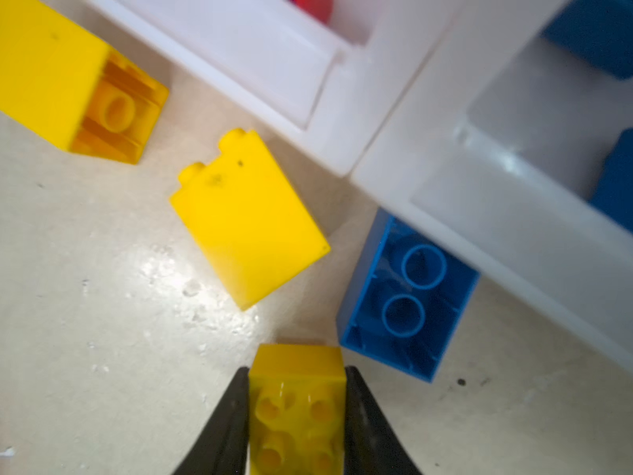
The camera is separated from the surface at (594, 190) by 0.102 m.
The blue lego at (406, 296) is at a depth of 0.088 m.
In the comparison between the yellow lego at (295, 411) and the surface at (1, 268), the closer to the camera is the yellow lego at (295, 411).
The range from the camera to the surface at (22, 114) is 0.072 m.
